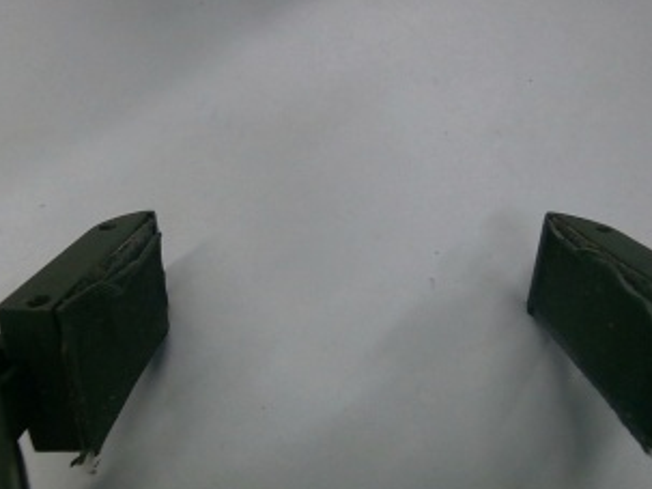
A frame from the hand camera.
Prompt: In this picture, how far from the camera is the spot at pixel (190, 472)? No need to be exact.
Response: About 3 inches.

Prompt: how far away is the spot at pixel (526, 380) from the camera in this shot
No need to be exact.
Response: About 4 inches.

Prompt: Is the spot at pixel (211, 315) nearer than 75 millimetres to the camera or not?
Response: Nope.

